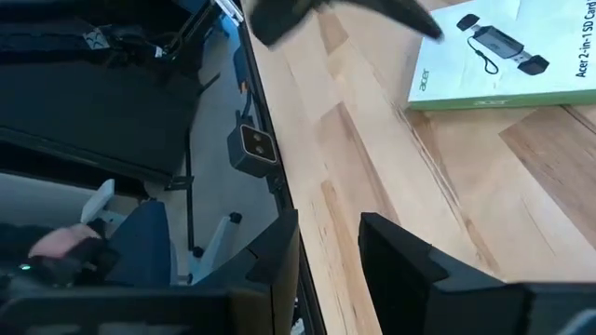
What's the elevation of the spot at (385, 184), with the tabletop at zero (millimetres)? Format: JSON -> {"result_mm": 0}
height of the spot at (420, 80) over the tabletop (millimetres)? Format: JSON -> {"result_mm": 15}
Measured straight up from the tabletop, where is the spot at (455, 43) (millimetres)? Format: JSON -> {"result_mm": 15}
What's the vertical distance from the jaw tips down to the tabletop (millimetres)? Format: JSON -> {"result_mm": 132}
